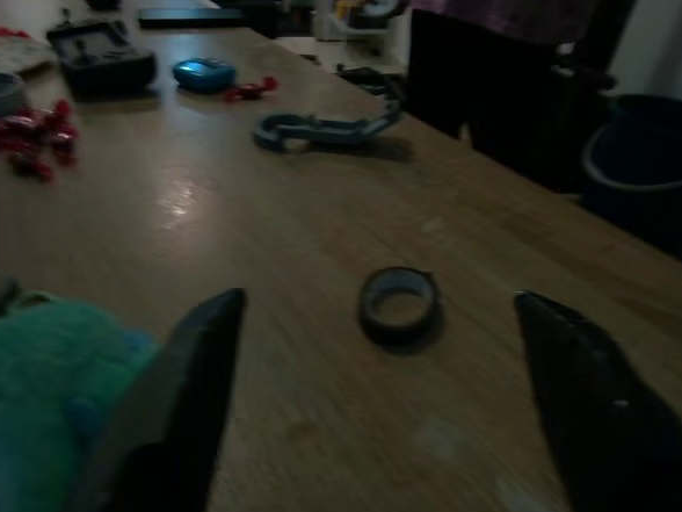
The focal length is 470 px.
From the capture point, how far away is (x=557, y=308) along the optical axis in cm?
9.8

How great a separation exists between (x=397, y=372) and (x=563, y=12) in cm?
93.6

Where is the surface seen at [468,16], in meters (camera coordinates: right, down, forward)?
(0.257, -0.483, 0.919)

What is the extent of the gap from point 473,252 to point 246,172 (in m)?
0.197

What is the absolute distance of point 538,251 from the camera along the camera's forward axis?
0.312 metres

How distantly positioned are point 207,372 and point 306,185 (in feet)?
0.997

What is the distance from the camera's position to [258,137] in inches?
16.84

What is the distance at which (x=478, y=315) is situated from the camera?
26.2 cm

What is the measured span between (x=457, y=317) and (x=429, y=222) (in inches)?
3.81

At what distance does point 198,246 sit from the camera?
0.302 meters

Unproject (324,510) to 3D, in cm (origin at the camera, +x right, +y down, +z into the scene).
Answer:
(-0.6, 9.9, 18.0)

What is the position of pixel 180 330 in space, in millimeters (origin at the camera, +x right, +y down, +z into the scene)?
(-30, 14, 88)

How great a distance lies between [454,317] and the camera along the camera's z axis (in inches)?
10.24

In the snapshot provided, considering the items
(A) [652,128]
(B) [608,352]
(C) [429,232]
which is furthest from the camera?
(A) [652,128]

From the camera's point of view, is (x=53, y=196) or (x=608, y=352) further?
(x=53, y=196)

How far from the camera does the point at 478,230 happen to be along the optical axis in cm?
33.0

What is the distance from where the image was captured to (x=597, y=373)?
0.077 m

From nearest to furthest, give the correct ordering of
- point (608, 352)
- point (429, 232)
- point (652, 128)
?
point (608, 352), point (429, 232), point (652, 128)

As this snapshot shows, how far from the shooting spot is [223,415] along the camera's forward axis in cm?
9.3

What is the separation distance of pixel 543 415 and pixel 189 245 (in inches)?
9.98

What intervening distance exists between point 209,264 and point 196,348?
0.216 meters

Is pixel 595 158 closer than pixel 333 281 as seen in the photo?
No

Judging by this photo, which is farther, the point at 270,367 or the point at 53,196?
the point at 53,196
